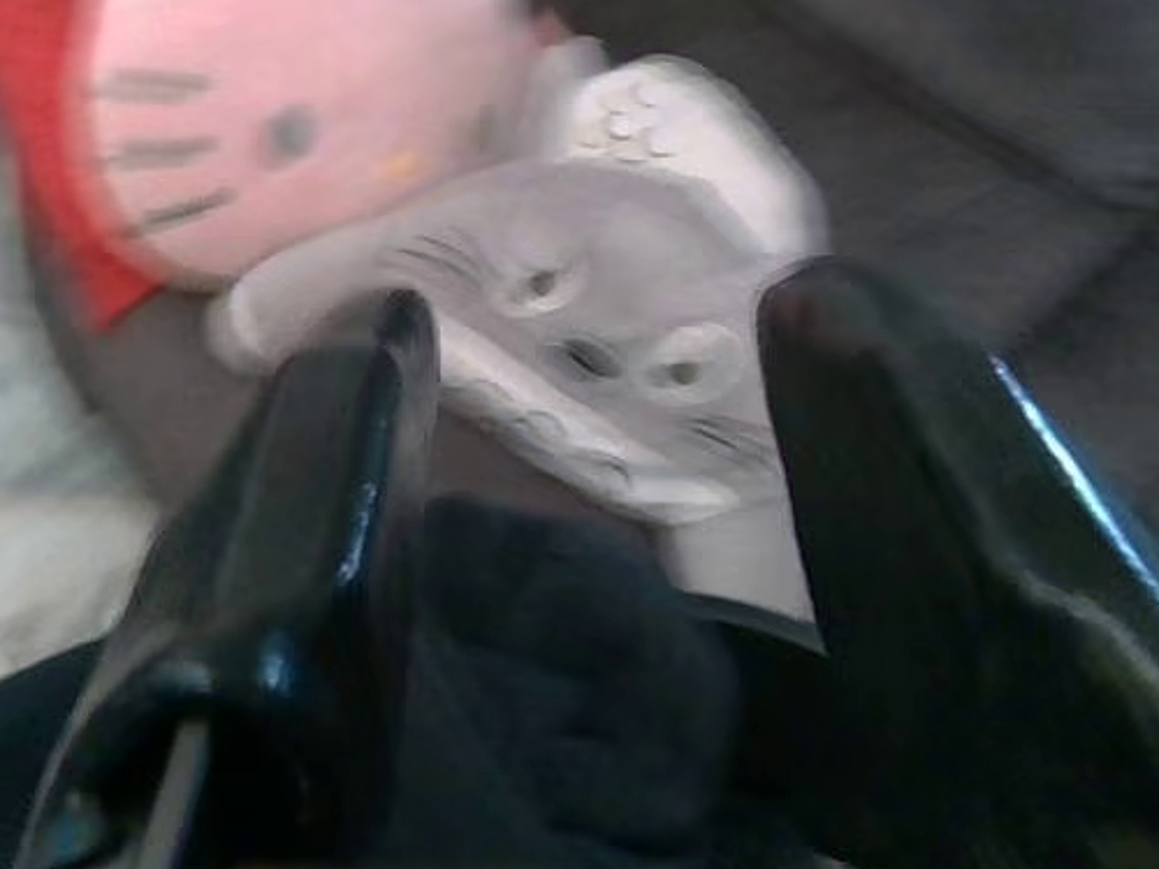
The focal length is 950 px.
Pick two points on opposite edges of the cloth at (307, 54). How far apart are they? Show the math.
Real size ~ 39.4 cm
Edge pixels: (87, 51), (532, 59)
Size in pixels = sqrt((532 - 87)**2 + (59 - 51)**2) = 445 px
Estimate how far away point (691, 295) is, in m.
0.661
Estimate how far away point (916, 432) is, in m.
0.067
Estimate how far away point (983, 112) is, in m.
0.877
